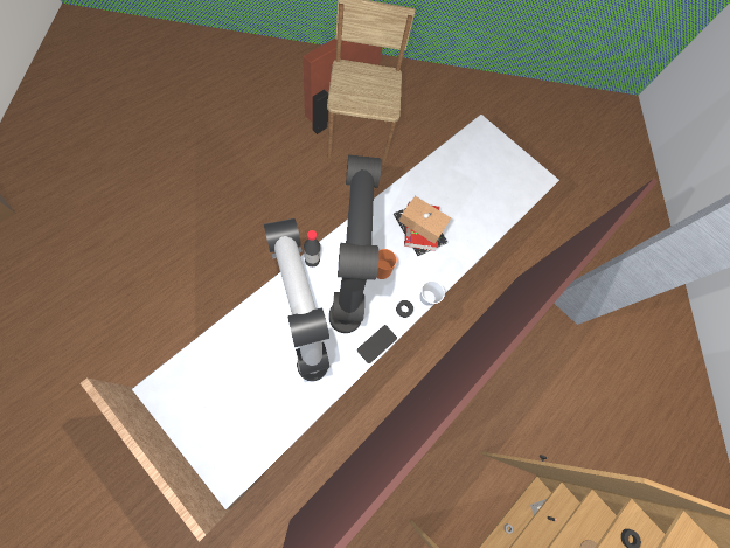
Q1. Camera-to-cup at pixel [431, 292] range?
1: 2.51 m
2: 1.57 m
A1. 2

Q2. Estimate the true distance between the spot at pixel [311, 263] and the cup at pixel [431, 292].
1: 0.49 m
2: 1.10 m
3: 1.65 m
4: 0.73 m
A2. 1

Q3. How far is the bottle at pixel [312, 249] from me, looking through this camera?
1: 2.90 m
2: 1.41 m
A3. 2

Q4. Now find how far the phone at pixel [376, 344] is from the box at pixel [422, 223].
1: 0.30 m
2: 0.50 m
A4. 2

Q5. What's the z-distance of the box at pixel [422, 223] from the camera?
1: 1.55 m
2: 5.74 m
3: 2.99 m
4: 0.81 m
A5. 1

